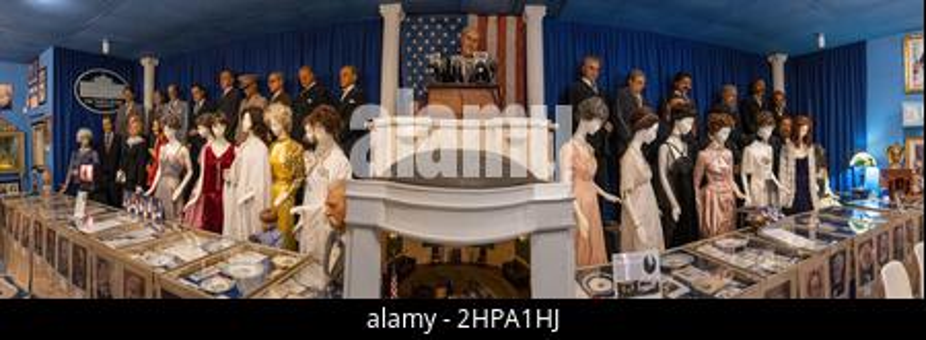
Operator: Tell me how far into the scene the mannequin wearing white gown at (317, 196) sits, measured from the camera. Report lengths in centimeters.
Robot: approx. 422 cm
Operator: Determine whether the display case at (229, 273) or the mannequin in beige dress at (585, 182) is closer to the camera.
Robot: the display case
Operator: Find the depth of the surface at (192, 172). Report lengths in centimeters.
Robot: approx. 493 cm
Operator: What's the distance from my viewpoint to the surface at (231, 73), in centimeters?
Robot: approx. 433 cm
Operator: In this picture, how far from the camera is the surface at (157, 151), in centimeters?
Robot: approx. 488 cm
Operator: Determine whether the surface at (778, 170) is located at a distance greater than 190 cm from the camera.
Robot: yes
